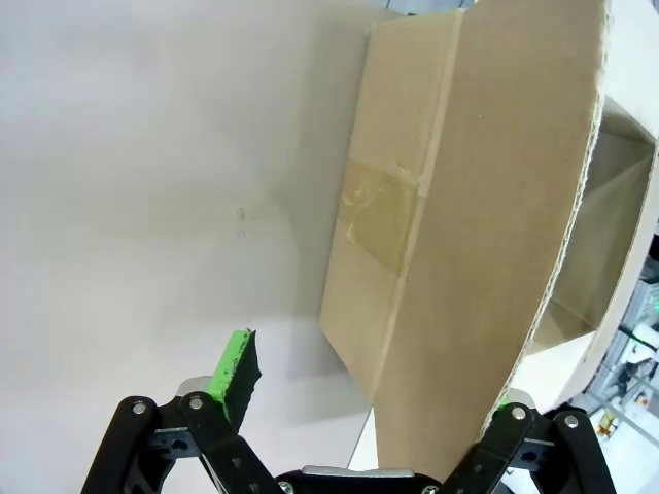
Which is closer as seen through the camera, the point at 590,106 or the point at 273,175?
the point at 590,106

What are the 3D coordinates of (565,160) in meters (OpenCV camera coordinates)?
(0.063, -0.025, 0.084)

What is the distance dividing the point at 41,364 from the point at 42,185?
151 mm

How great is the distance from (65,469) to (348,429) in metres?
0.33

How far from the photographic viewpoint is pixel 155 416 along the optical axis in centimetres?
8.8

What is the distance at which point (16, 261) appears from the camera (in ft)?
0.67

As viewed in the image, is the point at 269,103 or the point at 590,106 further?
the point at 269,103

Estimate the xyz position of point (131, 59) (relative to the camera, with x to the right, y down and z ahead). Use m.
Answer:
(-0.127, -0.124, 0.193)

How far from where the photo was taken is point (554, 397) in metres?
0.41

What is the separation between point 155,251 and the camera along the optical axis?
249 mm

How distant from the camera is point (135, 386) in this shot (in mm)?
280

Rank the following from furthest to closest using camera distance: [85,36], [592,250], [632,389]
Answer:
[632,389] > [592,250] > [85,36]

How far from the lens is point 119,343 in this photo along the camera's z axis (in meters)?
0.26

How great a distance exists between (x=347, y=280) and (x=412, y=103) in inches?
4.93

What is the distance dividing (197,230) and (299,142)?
9.7 cm

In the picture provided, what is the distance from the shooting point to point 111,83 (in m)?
0.19

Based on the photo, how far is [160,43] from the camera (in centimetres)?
19.7

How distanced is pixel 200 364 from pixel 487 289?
0.852ft

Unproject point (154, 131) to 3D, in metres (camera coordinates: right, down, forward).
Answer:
(-0.115, -0.080, 0.219)

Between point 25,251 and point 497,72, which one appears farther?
point 25,251

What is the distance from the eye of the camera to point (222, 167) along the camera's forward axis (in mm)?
247

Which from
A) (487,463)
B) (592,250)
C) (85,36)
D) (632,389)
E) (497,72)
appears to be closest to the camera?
(487,463)

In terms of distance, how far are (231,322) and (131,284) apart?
87 millimetres
